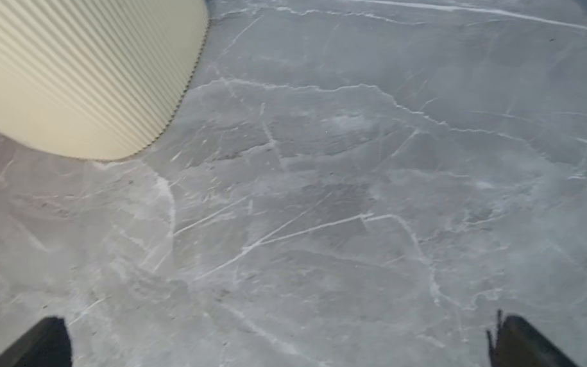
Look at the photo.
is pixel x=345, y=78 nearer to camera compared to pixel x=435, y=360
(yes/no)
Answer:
No.
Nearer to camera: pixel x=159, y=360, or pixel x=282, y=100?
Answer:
Pixel x=159, y=360 is nearer the lens.
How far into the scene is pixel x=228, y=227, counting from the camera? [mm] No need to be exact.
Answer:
I'd say 346 mm.
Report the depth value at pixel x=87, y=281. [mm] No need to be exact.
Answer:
Maybe 357 mm.
